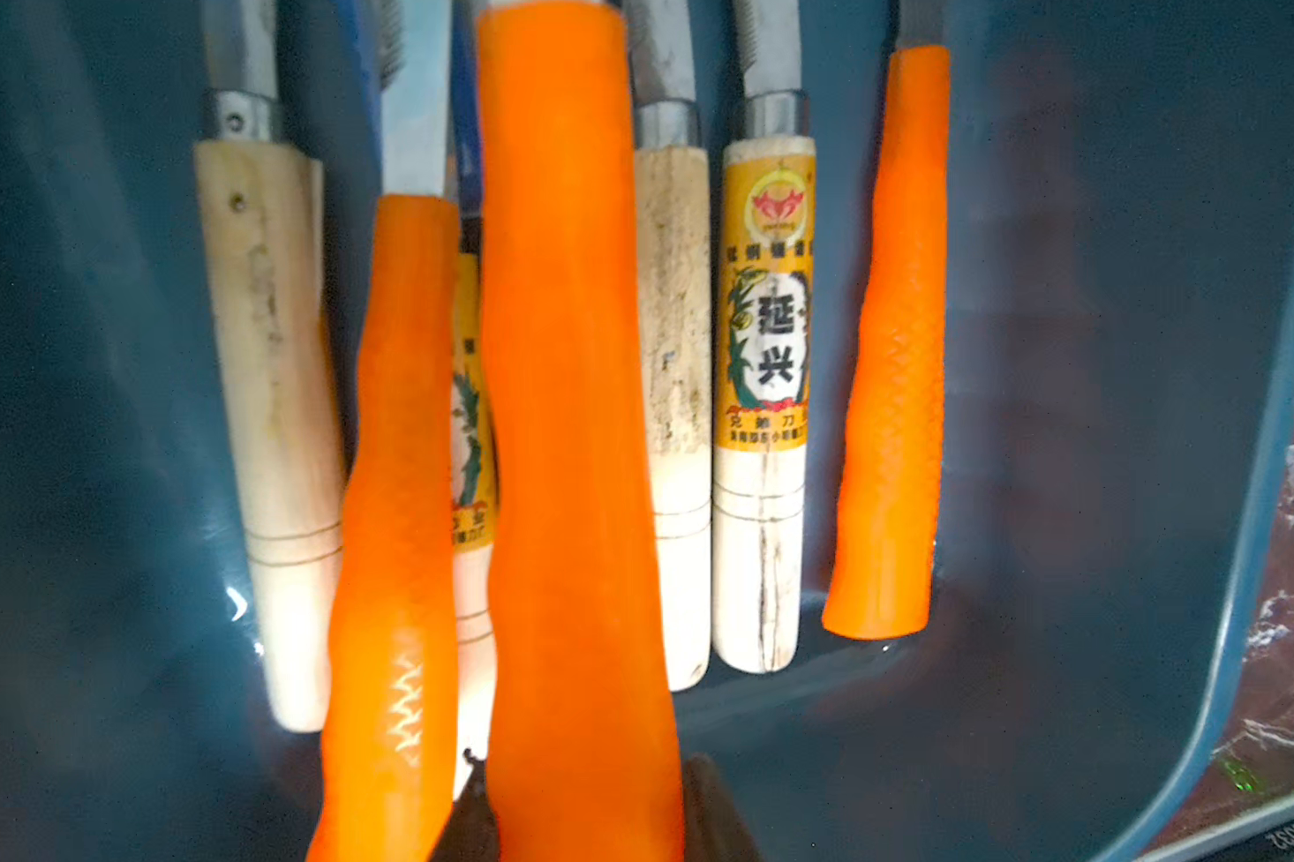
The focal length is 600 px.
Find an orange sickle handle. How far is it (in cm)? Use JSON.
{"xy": [895, 423], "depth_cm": 16.0}
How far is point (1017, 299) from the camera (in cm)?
15.4
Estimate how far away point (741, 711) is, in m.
0.182
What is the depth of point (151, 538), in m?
0.141
